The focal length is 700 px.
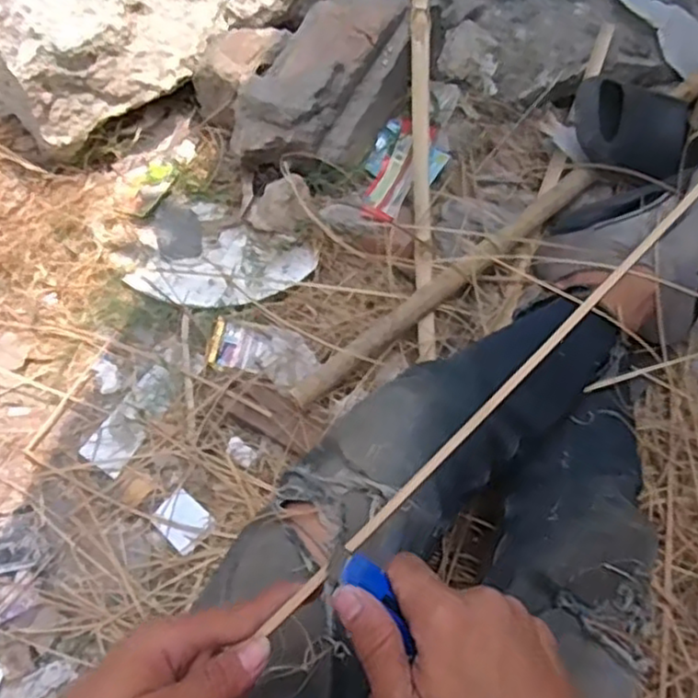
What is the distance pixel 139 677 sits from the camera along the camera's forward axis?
32.9cm

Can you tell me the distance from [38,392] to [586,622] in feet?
2.398

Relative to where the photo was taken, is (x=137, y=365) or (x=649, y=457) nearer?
(x=649, y=457)

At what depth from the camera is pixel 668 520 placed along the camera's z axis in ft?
2.525

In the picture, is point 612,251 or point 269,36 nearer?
point 612,251

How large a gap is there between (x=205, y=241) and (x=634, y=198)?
58.7cm

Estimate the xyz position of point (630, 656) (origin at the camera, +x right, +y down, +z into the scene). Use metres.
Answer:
(0.221, 0.242, 0.551)

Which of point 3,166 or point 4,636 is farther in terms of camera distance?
point 3,166

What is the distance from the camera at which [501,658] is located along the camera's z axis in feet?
1.015

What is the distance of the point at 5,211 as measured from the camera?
104.6 centimetres

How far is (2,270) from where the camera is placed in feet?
3.231

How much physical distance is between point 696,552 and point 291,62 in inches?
31.41

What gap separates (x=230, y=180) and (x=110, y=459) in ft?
1.416

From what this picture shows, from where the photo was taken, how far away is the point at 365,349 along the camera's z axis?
34.22 inches

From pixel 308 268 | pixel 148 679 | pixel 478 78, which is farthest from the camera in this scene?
pixel 478 78

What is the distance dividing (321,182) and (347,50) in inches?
7.07

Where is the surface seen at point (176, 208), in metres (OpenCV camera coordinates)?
(-0.253, -0.205, 1.018)

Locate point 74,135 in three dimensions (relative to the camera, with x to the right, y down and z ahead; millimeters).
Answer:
(-390, -303, 990)

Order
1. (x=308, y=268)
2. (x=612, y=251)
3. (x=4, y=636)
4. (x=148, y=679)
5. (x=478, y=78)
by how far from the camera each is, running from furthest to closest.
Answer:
(x=478, y=78) > (x=308, y=268) > (x=612, y=251) > (x=4, y=636) > (x=148, y=679)

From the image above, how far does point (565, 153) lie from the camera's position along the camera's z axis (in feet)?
3.380

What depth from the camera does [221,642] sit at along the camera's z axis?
354mm

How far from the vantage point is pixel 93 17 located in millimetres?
915

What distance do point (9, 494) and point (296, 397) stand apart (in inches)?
14.97
